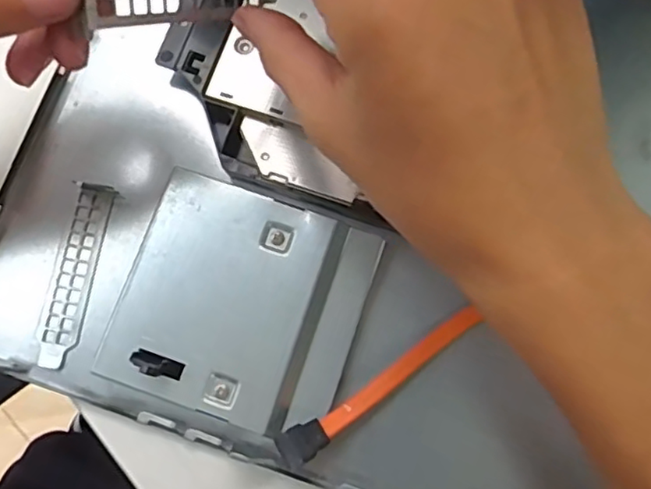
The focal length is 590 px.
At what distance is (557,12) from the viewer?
6.12 inches

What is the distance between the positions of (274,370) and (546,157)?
13.8 cm

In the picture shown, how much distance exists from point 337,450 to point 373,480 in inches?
0.74

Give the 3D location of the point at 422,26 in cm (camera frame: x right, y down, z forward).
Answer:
(2.3, -5.2, 13.9)

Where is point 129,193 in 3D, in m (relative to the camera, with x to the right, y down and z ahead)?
(-0.089, -0.024, 0.273)

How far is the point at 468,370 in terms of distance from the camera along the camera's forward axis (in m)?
0.253

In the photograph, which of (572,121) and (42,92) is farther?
(42,92)

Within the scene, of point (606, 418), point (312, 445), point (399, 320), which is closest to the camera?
point (606, 418)

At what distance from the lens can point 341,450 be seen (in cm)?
25.0

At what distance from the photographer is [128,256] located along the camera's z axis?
270 millimetres

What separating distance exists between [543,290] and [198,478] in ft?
0.555

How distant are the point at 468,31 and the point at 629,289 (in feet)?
0.265

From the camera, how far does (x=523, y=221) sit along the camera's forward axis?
153 millimetres

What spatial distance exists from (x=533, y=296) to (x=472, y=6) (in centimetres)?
7.5

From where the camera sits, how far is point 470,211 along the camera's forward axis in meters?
0.155

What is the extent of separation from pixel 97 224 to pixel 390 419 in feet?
0.515

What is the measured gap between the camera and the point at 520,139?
0.151m

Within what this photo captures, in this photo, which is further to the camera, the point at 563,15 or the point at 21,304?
the point at 21,304

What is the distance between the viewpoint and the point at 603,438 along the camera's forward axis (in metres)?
0.156

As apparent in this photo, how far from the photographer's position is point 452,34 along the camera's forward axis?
0.458ft

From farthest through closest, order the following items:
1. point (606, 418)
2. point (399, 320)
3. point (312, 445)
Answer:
point (399, 320), point (312, 445), point (606, 418)

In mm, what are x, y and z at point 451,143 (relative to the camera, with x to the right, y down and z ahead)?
(32, -26, 149)

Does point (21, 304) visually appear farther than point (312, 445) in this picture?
Yes
